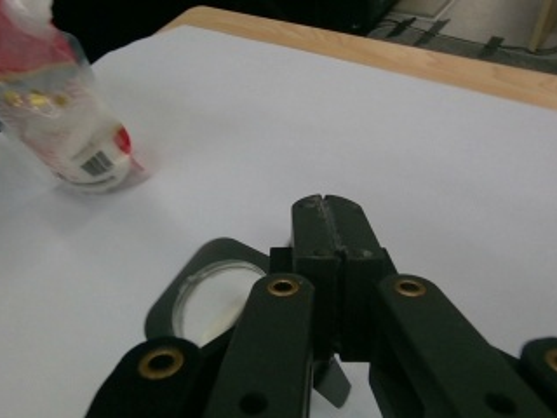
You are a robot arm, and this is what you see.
The scene depth at point (61, 263) is three hundred sixty-two millimetres.
When point (237, 49) and point (340, 173) are compared by camera distance, the farther is point (237, 49).
The scene depth at point (206, 54) is five hundred thirty-one millimetres.
